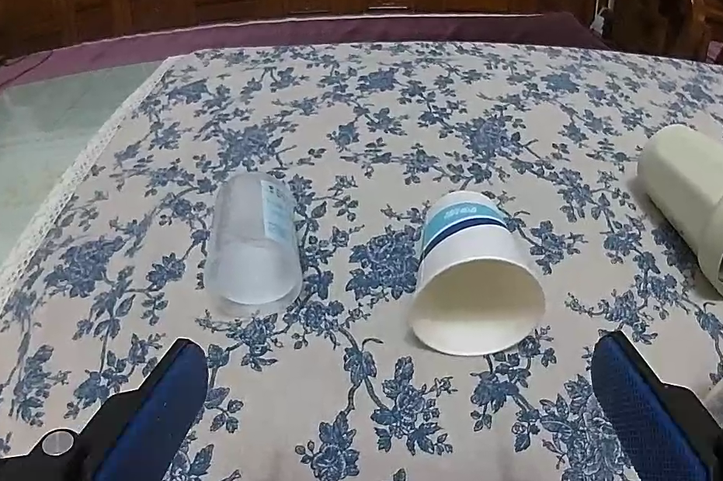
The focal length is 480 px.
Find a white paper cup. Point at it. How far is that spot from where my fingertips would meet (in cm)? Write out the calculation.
Where the fingertips would meet: at (400, 329), depth ≈ 13.1 cm
White paper cup: at (477, 302), depth ≈ 24.6 cm
Forward = object depth - fingertip depth = 24.6 - 13.1 = 11.5 cm
Right of the fingertips ≈ 4.0 cm
Down from the fingertips ≈ 1.7 cm
Total distance = sqrt(forward^2 + right^2 + down^2) = sqrt(11.5^2 + 4.0^2 + 1.7^2) = 12.3 cm
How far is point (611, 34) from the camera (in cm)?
105.9
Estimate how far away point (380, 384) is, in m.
0.244
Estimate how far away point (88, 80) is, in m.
0.618
